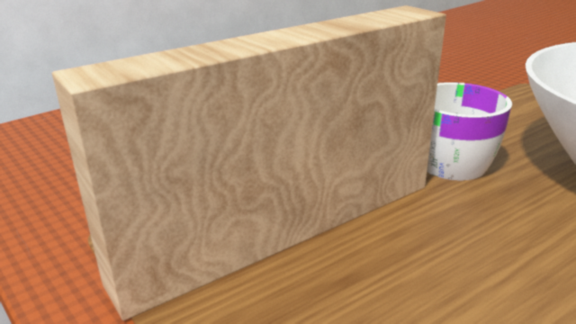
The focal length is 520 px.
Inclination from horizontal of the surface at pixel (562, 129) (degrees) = 56
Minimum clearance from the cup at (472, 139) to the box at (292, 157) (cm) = 1.2
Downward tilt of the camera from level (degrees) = 28
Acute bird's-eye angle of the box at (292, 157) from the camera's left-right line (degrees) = 35
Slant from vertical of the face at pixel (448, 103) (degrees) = 3
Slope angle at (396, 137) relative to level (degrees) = 90
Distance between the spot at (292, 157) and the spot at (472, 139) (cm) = 15.4
